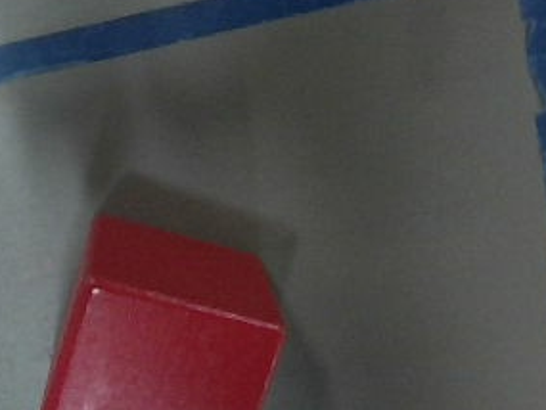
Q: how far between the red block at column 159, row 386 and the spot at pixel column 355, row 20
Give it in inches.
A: 4 in
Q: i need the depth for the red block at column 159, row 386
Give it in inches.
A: 8 in
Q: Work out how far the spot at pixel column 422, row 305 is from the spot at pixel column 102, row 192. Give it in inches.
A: 4 in
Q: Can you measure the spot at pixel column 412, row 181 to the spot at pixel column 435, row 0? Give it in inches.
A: 2 in
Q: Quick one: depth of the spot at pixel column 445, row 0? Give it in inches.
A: 10 in
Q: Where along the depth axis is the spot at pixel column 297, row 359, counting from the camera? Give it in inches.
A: 10 in
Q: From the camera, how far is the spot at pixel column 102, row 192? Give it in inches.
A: 10 in
